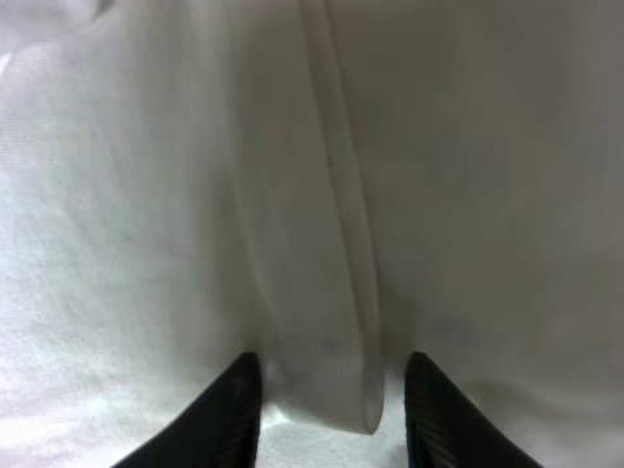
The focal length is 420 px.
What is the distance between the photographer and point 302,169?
8.0 cm

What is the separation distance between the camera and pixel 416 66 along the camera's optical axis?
0.265 ft

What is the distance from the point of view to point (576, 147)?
0.269 feet

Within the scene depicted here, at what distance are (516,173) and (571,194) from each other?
12mm

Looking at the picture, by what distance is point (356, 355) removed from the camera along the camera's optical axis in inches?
3.44

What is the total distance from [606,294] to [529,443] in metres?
0.041

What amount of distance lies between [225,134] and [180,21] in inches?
0.83

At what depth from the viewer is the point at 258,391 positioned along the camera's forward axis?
0.091 m

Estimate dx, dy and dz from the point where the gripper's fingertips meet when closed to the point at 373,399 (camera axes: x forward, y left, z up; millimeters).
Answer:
(-4, -9, -1)

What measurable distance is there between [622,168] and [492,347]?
4.6 cm

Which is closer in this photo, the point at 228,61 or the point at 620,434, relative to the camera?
the point at 228,61

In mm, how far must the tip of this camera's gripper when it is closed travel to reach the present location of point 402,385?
15

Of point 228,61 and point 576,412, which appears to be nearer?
point 228,61

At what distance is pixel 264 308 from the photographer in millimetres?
87

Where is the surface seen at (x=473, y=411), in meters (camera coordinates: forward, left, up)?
(0.066, -0.026, -0.029)

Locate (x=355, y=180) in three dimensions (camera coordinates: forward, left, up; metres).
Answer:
(0.081, -0.008, 0.010)

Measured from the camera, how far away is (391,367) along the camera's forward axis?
0.090m

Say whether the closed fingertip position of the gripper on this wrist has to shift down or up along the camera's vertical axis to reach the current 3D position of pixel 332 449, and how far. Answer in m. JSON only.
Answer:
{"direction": "down", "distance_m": 0.018}

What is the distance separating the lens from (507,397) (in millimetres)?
97

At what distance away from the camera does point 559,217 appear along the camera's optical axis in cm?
8.3

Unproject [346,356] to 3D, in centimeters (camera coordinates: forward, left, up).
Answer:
(8.7, -0.7, -2.5)

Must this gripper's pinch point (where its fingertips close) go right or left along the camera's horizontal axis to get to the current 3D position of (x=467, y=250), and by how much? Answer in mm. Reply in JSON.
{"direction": "right", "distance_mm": 26}

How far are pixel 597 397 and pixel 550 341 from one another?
2.1 centimetres
